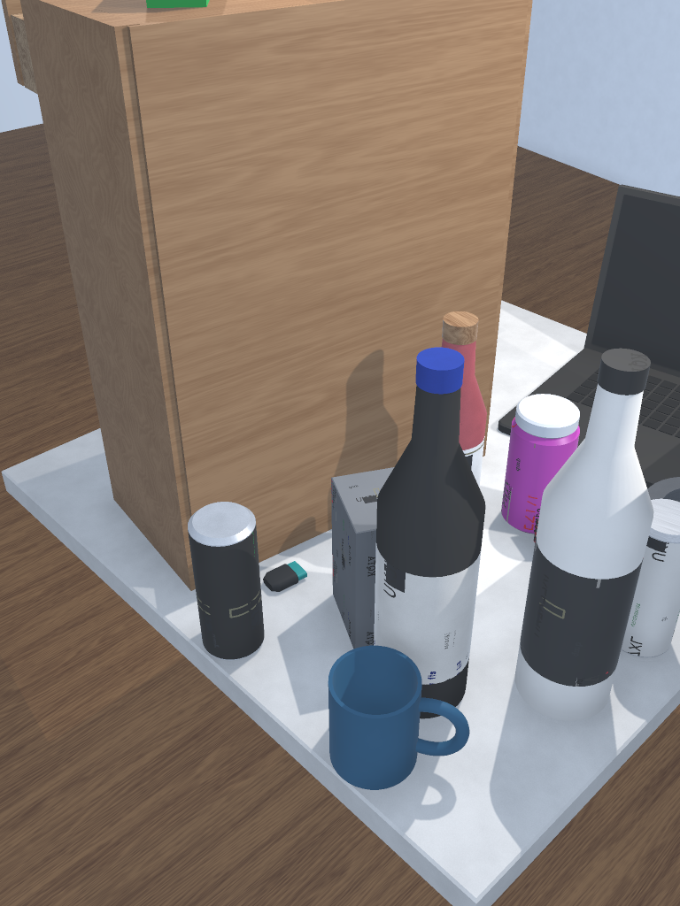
Q: Give me the range from the camera to the bottle at (430, 538). Report lengths in cm. Return JSON.
A: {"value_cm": 60.9}
Q: Give me the range from the camera to the mug at (384, 737). Report lengths in cm. Return JSON.
A: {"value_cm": 62.9}
Q: Give me the range from the camera to the plug at (284, 576). Report lengths in cm. Return JSON.
A: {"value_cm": 83.3}
Q: Give me the range from the camera to the spot at pixel (137, 48). Report lengths in cm. Return JSON.
A: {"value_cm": 57.3}
Q: Give me the range from the camera to the spot at pixel (40, 288). Report lengths in cm. Return JSON.
A: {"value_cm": 331.8}
Q: Give me the range from the camera to the spot at pixel (325, 233). Report lengths in cm. Return JSON.
A: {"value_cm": 72.9}
Q: Say the depth of the spot at pixel (578, 323). Report lengths in cm. Return JSON.
A: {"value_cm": 306.6}
Q: Depth to the spot at pixel (588, 638), please. Report lengths in cm. Return JSON.
A: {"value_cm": 65.9}
